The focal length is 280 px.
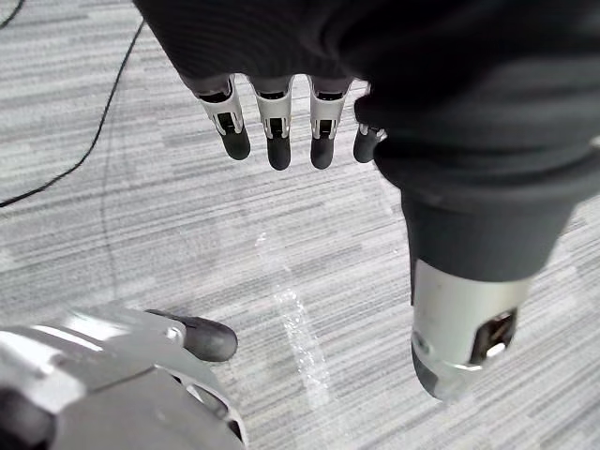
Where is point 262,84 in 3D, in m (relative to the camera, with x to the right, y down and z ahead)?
(-0.020, -0.066, 0.125)

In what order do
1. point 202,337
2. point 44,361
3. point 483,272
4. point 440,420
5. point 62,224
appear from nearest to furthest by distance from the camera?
point 483,272 < point 44,361 < point 202,337 < point 62,224 < point 440,420

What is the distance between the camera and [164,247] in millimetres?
545

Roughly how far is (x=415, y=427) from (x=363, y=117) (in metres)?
0.684

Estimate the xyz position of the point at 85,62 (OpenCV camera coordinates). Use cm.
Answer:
(-45.5, -35.2, 57.8)

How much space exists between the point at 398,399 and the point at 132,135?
0.756 m

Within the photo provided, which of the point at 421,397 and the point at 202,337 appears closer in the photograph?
the point at 202,337

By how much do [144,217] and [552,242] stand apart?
0.608 metres

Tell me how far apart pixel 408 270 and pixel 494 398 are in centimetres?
32.9

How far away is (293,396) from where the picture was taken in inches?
21.23

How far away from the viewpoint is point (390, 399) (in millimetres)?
573

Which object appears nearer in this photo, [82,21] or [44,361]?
[44,361]

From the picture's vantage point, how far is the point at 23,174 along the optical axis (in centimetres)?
51.2

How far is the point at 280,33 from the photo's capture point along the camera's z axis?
2.58 inches

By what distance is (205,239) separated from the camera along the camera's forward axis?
1.849 ft

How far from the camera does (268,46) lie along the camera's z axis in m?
0.071

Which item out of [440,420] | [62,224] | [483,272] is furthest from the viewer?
[440,420]

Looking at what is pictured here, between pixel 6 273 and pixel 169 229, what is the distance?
26.7 centimetres

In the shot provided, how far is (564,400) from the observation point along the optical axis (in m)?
0.647

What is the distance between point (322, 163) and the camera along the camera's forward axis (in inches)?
7.77

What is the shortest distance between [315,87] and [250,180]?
19.25 inches

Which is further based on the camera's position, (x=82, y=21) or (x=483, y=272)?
(x=82, y=21)

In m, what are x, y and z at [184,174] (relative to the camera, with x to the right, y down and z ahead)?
(-0.252, -0.121, 0.579)
